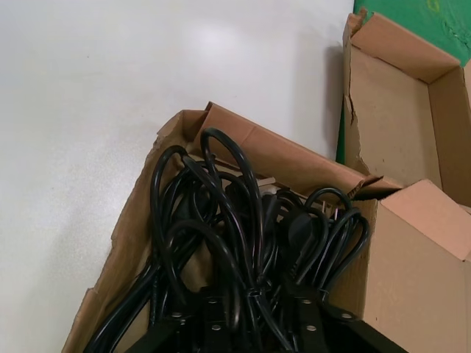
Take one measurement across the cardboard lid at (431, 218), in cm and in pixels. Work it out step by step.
Physical span: about 5.1 cm
Edge pixels: (422, 232), (447, 196)
Span in the image = sqrt((447 - 422)^2 + (232 - 196)^2) = 44 px
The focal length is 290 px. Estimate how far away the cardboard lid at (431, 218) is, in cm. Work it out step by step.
Depth = focal length * physical span / span in the image = 290 * 5.1 / 44 = 33.6 cm
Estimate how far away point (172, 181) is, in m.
0.252
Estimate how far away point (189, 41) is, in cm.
33.6
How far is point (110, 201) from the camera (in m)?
0.253
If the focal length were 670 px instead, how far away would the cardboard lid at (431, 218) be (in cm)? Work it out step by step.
Depth = focal length * physical span / span in the image = 670 * 5.1 / 44 = 77.7 cm
